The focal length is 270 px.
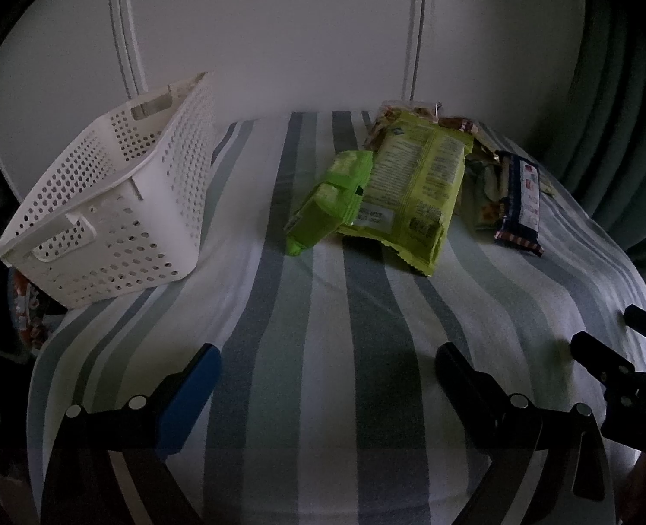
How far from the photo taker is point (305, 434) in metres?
0.10

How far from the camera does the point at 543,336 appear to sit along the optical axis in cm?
12.7

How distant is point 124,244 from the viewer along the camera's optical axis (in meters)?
0.13

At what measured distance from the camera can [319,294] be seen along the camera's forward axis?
16.8cm

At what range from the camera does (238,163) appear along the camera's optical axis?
10.75 inches

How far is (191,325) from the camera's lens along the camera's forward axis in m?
0.15

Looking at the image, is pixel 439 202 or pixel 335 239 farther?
pixel 335 239

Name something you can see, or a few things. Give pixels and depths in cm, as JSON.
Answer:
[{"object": "white perforated plastic basket", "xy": [113, 205], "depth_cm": 10.9}, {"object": "small bright green packet", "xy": [329, 201], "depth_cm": 16.5}, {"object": "large yellow-green printed bag", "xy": [416, 183], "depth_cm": 18.0}]

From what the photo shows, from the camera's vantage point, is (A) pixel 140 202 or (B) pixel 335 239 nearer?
(A) pixel 140 202

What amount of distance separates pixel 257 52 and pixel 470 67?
0.35 m

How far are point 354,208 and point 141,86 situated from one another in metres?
0.40

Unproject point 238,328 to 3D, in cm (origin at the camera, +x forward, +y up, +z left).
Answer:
(14.9, -3.9, 5.0)

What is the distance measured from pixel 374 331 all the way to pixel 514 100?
0.54 metres

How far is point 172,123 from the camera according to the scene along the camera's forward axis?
0.14 m

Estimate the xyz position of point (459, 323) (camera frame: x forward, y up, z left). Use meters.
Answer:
(0.145, -0.037, -0.083)

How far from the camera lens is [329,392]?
119 mm

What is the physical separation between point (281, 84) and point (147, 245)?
32.4cm

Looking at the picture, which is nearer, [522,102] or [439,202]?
[439,202]
